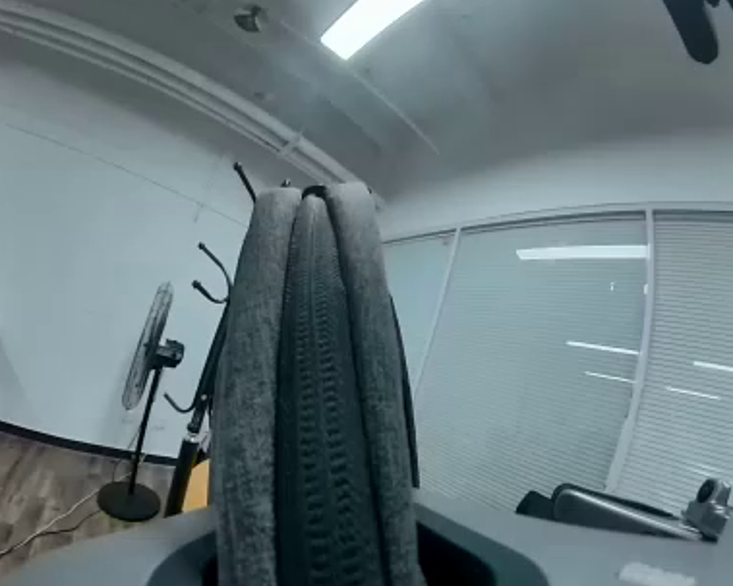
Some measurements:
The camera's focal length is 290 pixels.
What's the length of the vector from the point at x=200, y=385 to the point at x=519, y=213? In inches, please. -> 68.5
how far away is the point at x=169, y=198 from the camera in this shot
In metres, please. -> 1.902
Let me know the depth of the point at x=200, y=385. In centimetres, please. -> 62.7
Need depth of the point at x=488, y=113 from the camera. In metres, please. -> 2.043
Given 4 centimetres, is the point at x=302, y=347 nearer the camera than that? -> No.
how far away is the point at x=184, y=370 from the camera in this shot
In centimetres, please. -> 184.9
